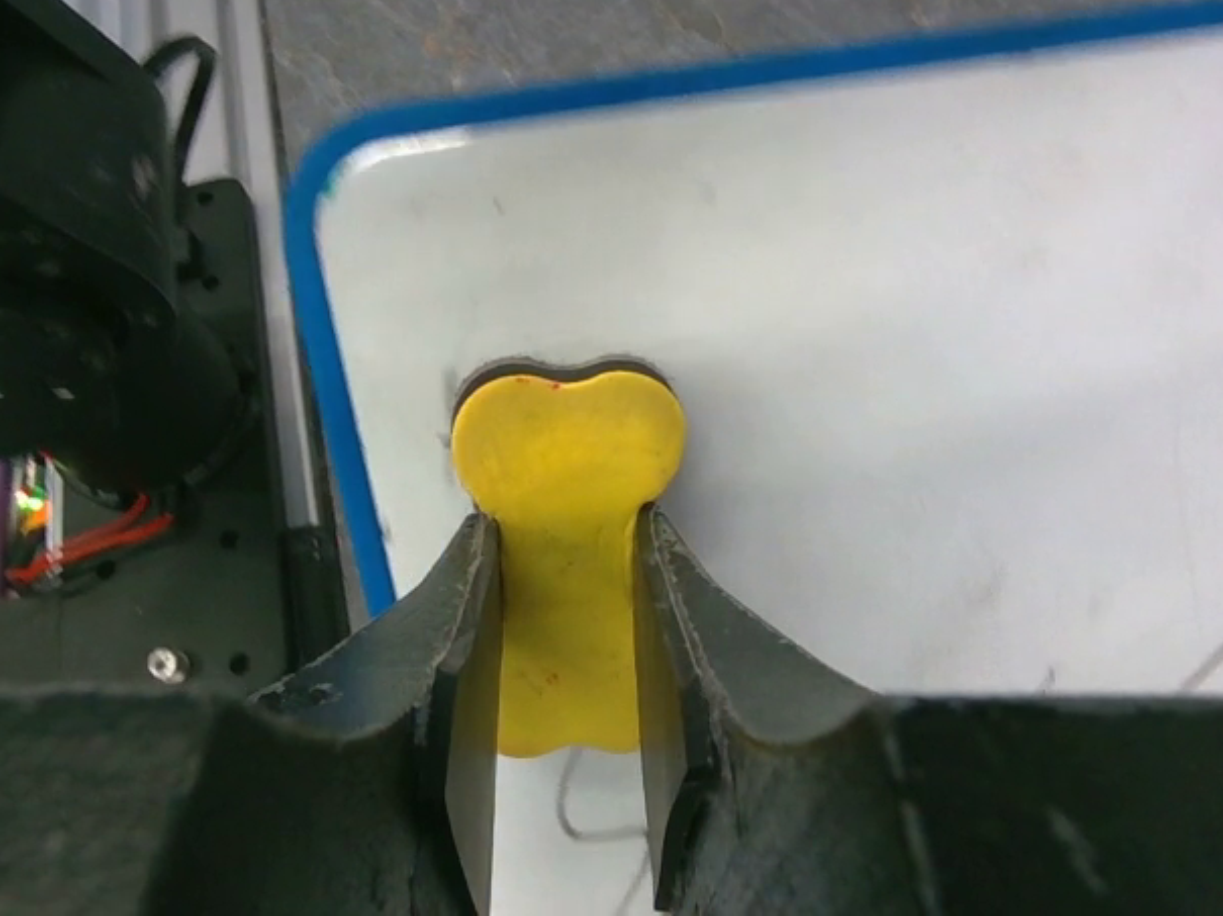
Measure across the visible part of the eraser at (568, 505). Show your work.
Physical size ≈ 6.6 cm
Endpoints: (568, 369), (568, 747)
Size in the image = 747 - 369 = 378 px
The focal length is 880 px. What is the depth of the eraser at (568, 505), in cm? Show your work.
Distance from the camera = focal length * physical size / size in the image = 880 * 6.6 / 378 = 15.4 cm
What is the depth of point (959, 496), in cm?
16.5
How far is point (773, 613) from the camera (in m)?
0.17
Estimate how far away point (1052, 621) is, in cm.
17.4
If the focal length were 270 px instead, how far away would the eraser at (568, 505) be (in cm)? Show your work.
Distance from the camera = focal length * physical size / size in the image = 270 * 6.6 / 378 = 4.7 cm
